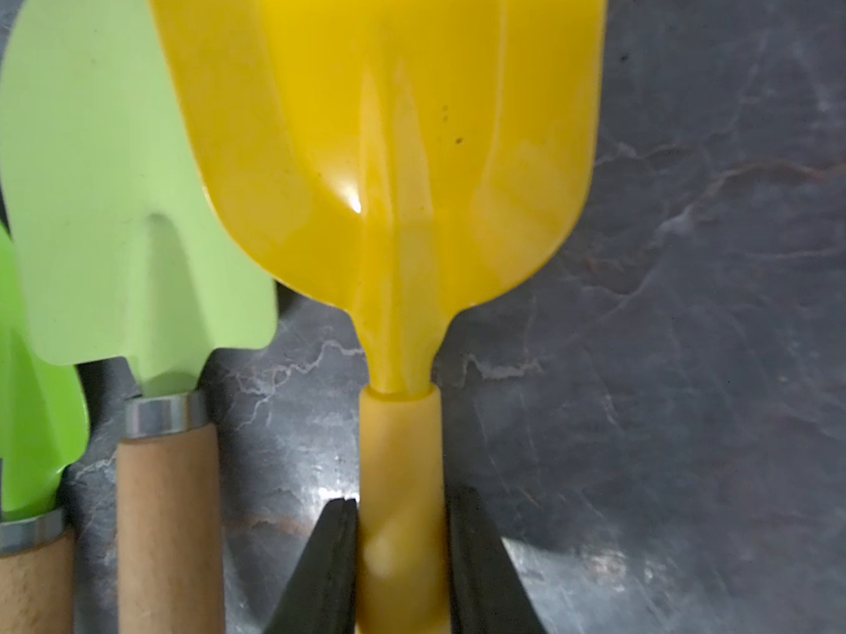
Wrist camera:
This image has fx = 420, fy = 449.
If only the left half of the picture were blacked out, would the paler green trowel located at column 141, row 284 be mostly blacked out too?
yes
Reading the photo row by row from the bottom, which of the bright green trowel located at column 4, row 398 or the yellow shovel located at column 386, row 66 would you reach first?
the bright green trowel
To make the paler green trowel located at column 141, row 284's bounding box enclose the yellow shovel located at column 386, row 66 as well, do you extend it on the right or left side?
right
If the camera were focused on the bright green trowel located at column 4, row 398, would switching to the yellow shovel located at column 386, row 66 mean focusing farther away?
no
Suppose this photo were printed on window glass so it reads correctly from indoors. Seen from indoors, is the bright green trowel located at column 4, row 398 to the left or right of the yellow shovel located at column 386, row 66?
left
Taking rightward in the camera view as positive, is the sideways position of the bright green trowel located at column 4, row 398 minus that of the gripper positive or negative?
negative
